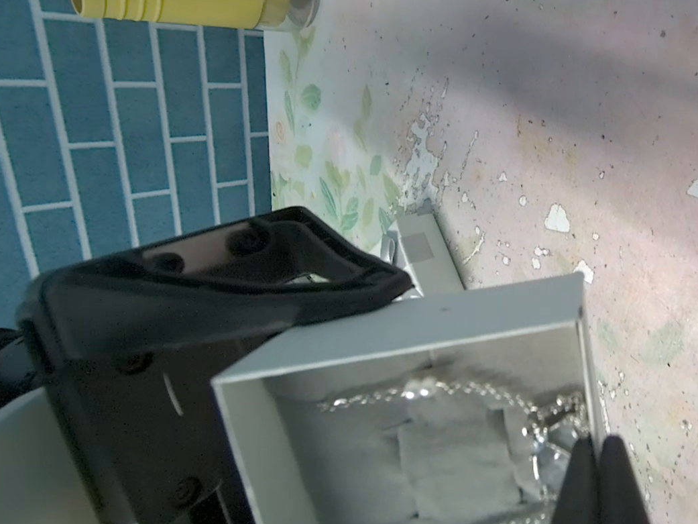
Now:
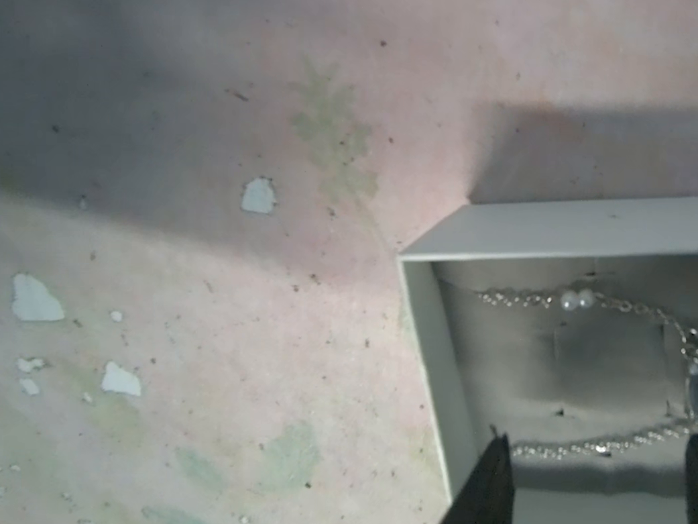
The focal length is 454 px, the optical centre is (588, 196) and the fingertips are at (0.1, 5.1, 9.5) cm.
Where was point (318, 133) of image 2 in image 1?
out of view
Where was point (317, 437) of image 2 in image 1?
[684, 336]
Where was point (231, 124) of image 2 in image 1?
[697, 148]
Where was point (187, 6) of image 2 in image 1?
[694, 86]
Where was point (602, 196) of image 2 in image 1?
out of view
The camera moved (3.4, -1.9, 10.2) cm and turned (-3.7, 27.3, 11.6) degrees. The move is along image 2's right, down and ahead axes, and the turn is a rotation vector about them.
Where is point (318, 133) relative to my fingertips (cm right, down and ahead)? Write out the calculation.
Match in image 1: out of view, so can't triangulate
Depth ≈ 11.7 cm
Right of the camera = (x − centre x) × depth / focal length = (318 − 588) × 11.7 / 454 = -7.0 cm
Down from the camera = (y − centre y) × depth / focal length = (133 − 196) × 11.7 / 454 = -1.6 cm
From the fingertips = (right, down, depth) − fingertips = (-7.0, -1.6, 11.7) − (0.1, 5.1, 9.5) = (-7.1, -6.7, 2.2) cm
Would closing now pinch that exact spot? no
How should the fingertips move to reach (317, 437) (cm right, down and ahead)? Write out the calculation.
Match in image 1: (684, 336)
Lens distortion: small
With the camera's turn undone = (684, 336) rotated by (3.7, -27.3, -11.6) degrees = (488, 305)
Shift in x = 488 − 317 = 171 px
Pixels from centre = 488 − 588 = -100 px
Depth = (focal length × move right − pixels from centre × move ahead) / shift = (454 × 3.4 − (-100) × 10.2) / 171 = (1543.6 − (-1020)) / 171 = 2563.6 / 171 = 15.0 cm
Right of the camera ≈ -9.0 cm
Down from the camera ≈ 7.4 cm
From the fingertips = (right, down, depth) − fingertips = (-9.0, 7.4, 15.0) − (0.1, 5.1, 9.5) = (-9.1, 2.3, 5.5) cm
Would closing now pinch that exact spot? no
